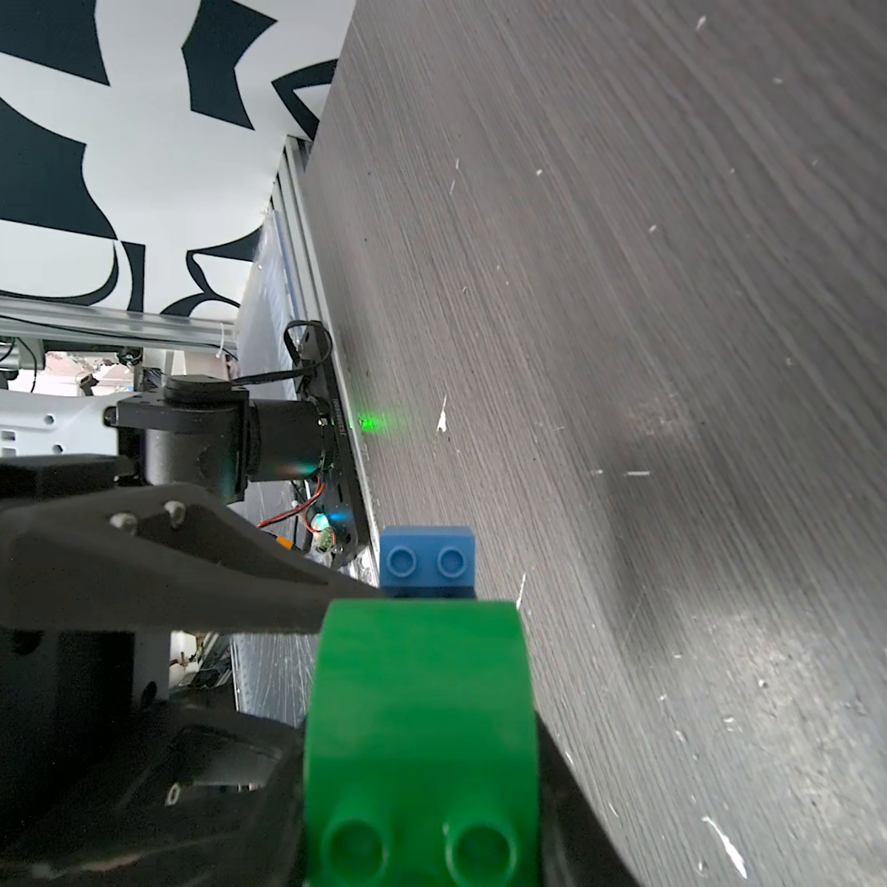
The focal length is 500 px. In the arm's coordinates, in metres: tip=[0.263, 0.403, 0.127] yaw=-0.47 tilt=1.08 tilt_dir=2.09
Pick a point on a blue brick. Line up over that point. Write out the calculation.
Blue brick: pixel (424, 556)
Spot straight below the gripper: (732, 633)
Error right in the image ≈ -0.054 m
Error up in the image ≈ 0.021 m
Image right, in the arm's axes = (cos(yaw), sin(yaw)) = (cos(-0.47), sin(-0.47)) = (0.892, -0.453)
Image up, in the arm's axes = (-sin(yaw), cos(yaw)) = (0.453, 0.892)
Move = error right × image right + error up × image up = -0.054 × (0.892, -0.453) + 0.021 × (0.453, 0.892) = (-0.039, 0.043) m
New position = tip + move = (0.263, 0.403) + (-0.039, 0.043) = (0.224, 0.446) m
Distance to move = √((-0.039)² + 0.043²) = 0.058 m
Already lined up (within 0.02 m)? 0.058 ≥ 0.02, so no
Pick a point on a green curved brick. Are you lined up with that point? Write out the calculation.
Green curved brick: pixel (420, 743)
Spot straight below the gripper: (732, 633)
Error right in the image ≈ 0.024 m (measured parallel to the ground, though from here the point appears left of the landing spot)
Error up in the image ≈ 0.013 m (measured parallel to the ground, though from here the point appears below the landing spot)
Image right, in the arm's axes = (cos(yaw), sin(yaw)) = (cos(-0.47), sin(-0.47)) = (0.892, -0.453)
Image up, in the arm's axes = (-sin(yaw), cos(yaw)) = (0.453, 0.892)
Move = error right × image right + error up × image up = 0.024 × (0.892, -0.453) + 0.013 × (0.453, 0.892) = (0.027, 0.001) m
New position = tip + move = (0.263, 0.403) + (0.027, 0.001) = (0.290, 0.404) m
Distance to move = √(0.027² + 0.001²) = 0.027 m
Lined up (within 0.02 m)? 0.027 ≥ 0.02, so no
